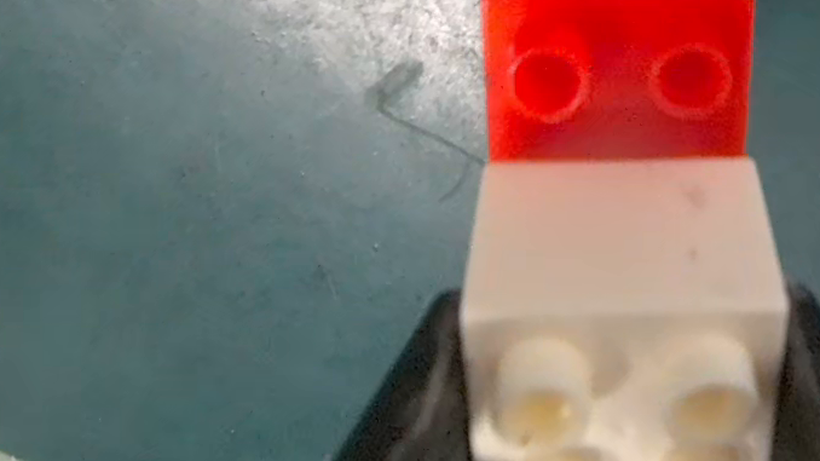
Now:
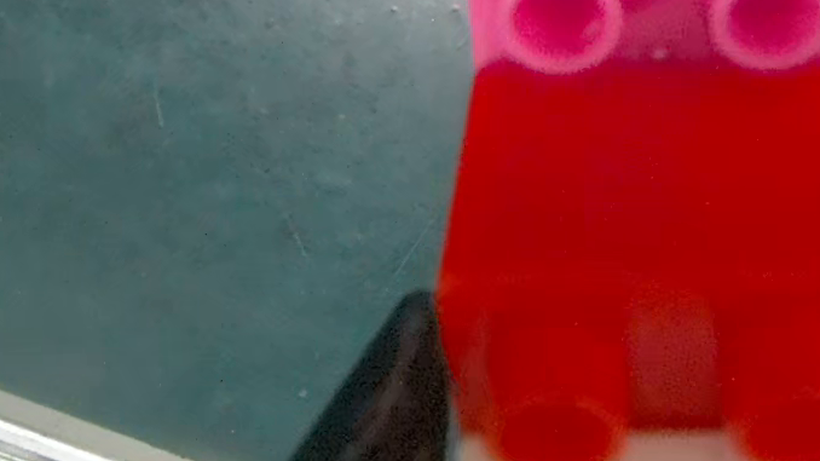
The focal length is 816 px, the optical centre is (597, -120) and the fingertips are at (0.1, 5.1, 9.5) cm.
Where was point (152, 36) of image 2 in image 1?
[217, 79]
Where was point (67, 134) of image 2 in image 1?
[134, 181]
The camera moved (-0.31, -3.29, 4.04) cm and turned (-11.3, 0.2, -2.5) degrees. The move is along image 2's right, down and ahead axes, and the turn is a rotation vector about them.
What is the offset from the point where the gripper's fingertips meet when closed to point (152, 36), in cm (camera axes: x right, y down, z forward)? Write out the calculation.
Match in image 1: (217, 79)
Lens distortion: small
Corrected for the turn = (217, 79) rotated by (11.3, -0.2, 2.5) degrees = (219, -102)
Shift in y = -102 − 36 = -138 px
Pixels from centre = -102 − (-120) = 18 px
Depth = (focal length × move down − pixels from centre × move ahead) / shift = (816 × (-3.29) − 18 × 4.04) / (-138) = (-2684.64 − 72.72) / (-138) = -2757.36 / (-138) = 20.0 cm
Right of the camera ≈ -11.0 cm
Down from the camera ≈ 3.6 cm
Offset = (right, down, depth) − fingertips = (-11.0, 3.6, 20.0) − (0.1, 5.1, 9.5) = (-11.1, -1.5, 10.5) cm
Is that point where the fingertips would close? no
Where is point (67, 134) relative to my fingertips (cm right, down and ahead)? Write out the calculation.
Match in image 1: (134, 181)
Lens distortion: small
Corrected for the turn = (134, 181) rotated by (11.3, -0.2, 2.5) degrees = (144, -10)
Shift in y = -10 − 134 = -144 px
Pixels from centre = -10 − (-120) = 110 px
Depth = (focal length × move down − pixels from centre × move ahead) / shift = (816 × (-3.29) − 110 × 4.04) / (-144) = (-2684.64 − 444.4) / (-144) = -3129.04 / (-144) = 21.7 cm
Right of the camera ≈ -14.2 cm
Down from the camera ≈ 6.3 cm
Offset = (right, down, depth) − fingertips = (-14.2, 6.3, 21.7) − (0.1, 5.1, 9.5) = (-14.3, 1.2, 12.2) cm
Is that point where the fingertips would close? no
